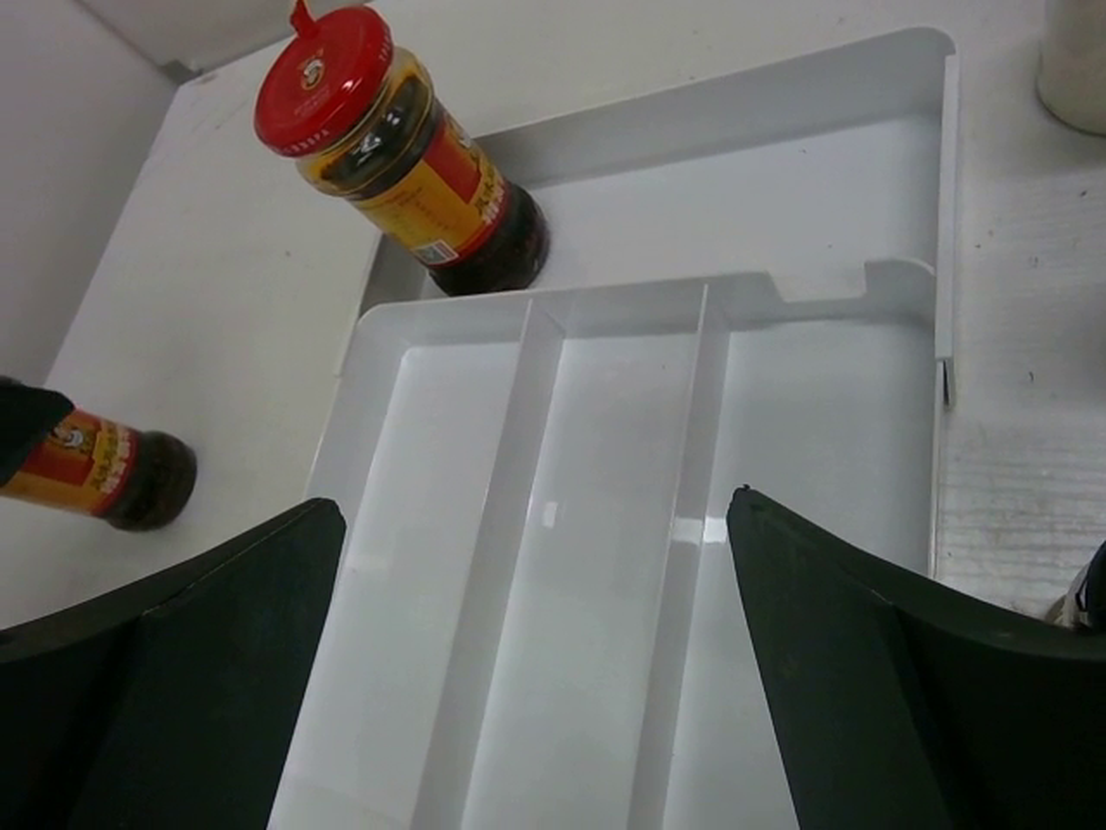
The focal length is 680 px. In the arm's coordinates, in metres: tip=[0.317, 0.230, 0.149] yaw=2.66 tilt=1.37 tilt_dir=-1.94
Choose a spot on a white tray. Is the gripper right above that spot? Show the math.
White tray: at (536, 661)
Going straight down, the gripper lands at: (713, 608)
Gap right in the image ≈ -0.074 m
Gap up in the image ≈ -0.013 m
Image right, in the arm's axes = (cos(yaw), sin(yaw)) = (cos(2.66), sin(2.66)) = (-0.886, 0.463)
Image up, in the arm's axes = (-sin(yaw), cos(yaw)) = (-0.463, -0.886)
Move = gap right × image right + gap up × image up = -0.074 × (-0.886, 0.463) + (-0.013) × (-0.463, -0.886) = (0.072, -0.023) m
Goal = tip + move = (0.317, 0.230) + (0.072, -0.023) = (0.389, 0.207) m
Distance to move = √(0.072² + (-0.023)²) = 0.076 m
Lined up (within 0.02 m)? 0.076 ≥ 0.02, so no
